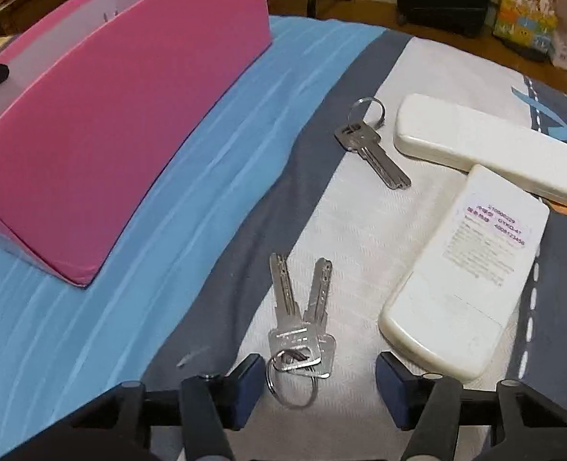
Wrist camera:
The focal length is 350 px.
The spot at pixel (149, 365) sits 5.9 inches from the camera.
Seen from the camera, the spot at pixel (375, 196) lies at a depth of 7.5 inches.
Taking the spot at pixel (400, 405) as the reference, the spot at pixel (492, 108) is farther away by 5.6 inches.
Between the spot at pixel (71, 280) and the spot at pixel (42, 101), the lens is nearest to the spot at pixel (42, 101).
